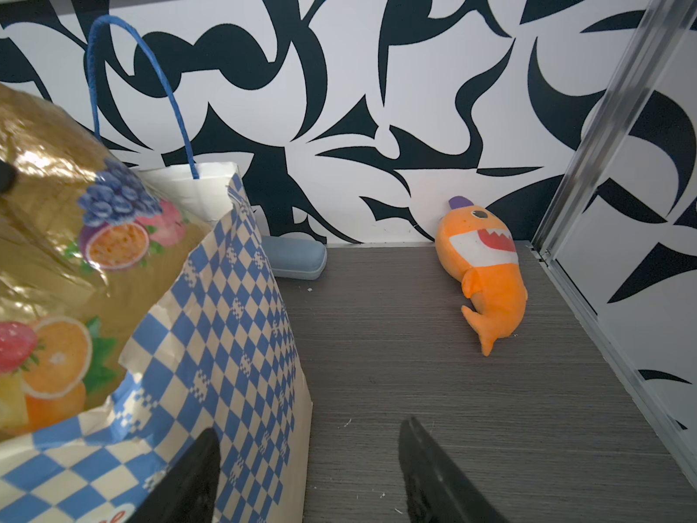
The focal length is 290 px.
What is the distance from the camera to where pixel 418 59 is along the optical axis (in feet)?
1.415

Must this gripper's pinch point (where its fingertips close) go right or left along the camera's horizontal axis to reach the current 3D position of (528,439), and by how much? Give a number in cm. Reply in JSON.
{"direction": "right", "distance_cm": 20.2}

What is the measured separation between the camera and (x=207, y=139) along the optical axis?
19.19 inches

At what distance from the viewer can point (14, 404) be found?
11.1 centimetres

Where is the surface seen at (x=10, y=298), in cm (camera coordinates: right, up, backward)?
(-15.9, -1.6, -11.9)

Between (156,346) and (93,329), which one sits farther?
(93,329)

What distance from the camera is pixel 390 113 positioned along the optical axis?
475 mm

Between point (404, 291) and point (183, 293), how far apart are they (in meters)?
0.409

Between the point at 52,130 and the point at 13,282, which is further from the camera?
the point at 52,130

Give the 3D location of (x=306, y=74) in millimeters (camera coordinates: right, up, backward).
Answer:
(-65, 261, -436)

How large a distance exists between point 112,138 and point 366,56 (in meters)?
0.458

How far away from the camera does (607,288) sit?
1.645ft

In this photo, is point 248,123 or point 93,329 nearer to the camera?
point 93,329

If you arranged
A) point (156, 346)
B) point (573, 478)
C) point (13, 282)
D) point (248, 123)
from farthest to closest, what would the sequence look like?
point (248, 123), point (573, 478), point (13, 282), point (156, 346)

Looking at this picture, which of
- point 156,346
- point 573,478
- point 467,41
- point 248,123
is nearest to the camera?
point 156,346

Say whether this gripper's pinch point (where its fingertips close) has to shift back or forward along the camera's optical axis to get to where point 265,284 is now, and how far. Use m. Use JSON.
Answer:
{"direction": "forward", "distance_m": 0.100}

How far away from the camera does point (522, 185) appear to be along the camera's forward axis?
0.553 metres

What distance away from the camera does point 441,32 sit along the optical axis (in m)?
0.413

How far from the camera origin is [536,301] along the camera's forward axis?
1.589 ft

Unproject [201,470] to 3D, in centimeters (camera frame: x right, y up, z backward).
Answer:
(-4.2, -5.5, -7.8)

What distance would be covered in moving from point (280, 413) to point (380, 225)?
1.447ft

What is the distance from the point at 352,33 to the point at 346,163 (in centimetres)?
17.3

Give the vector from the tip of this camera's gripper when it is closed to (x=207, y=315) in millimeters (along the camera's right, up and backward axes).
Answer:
(-56, 28, -37)

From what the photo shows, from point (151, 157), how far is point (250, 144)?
19.5cm

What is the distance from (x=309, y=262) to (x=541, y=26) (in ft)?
1.413

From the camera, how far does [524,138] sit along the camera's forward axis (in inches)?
19.84

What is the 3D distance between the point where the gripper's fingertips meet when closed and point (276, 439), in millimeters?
124
